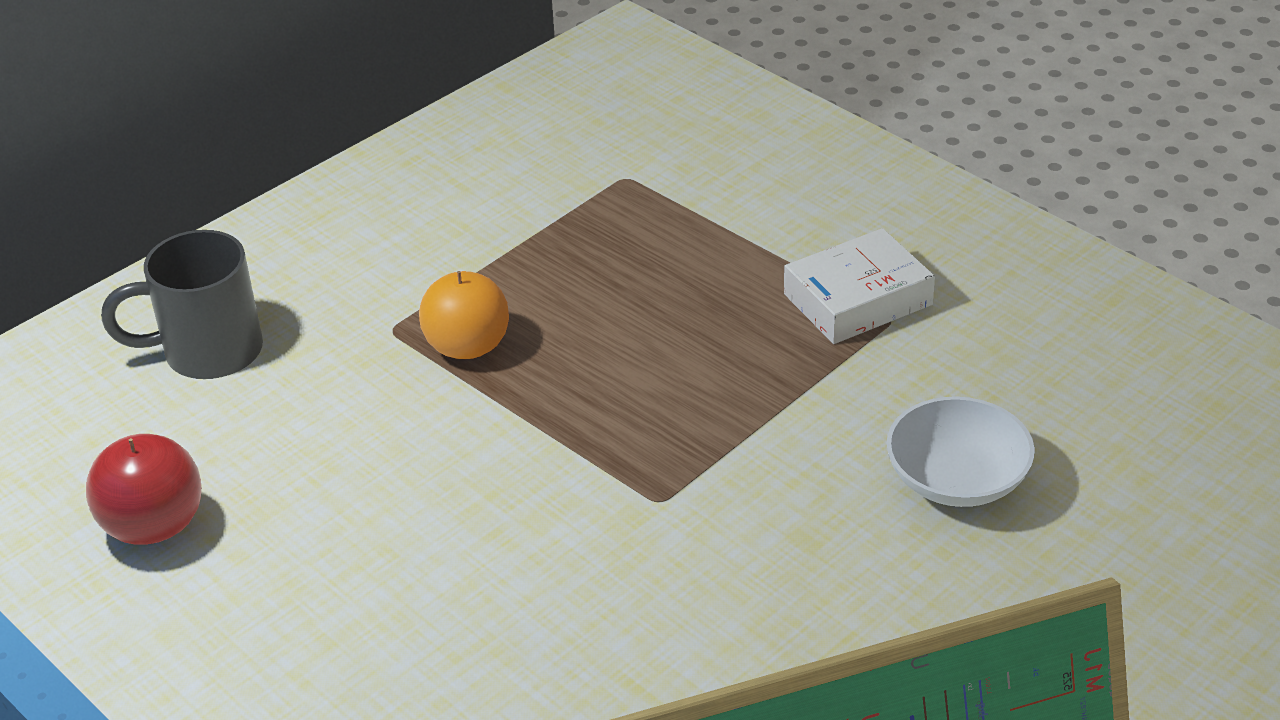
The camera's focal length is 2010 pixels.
The box at pixel (x=858, y=285) sits 1.46 m from the camera.
The picture puts the bowl at pixel (x=960, y=450) at a depth of 1.36 m.
The real-world distance between the mug at pixel (x=196, y=317) and the bowl at pixel (x=960, y=450) is approximately 0.54 m.
Between the point at (x=230, y=360) and the point at (x=1181, y=90), the greater distance from the camera belongs to the point at (x=1181, y=90).
Seen from the camera, the point at (x=928, y=55) lies at a depth of 2.96 m.
The mug at pixel (x=196, y=317) lies at roughly 1.41 m from the camera.
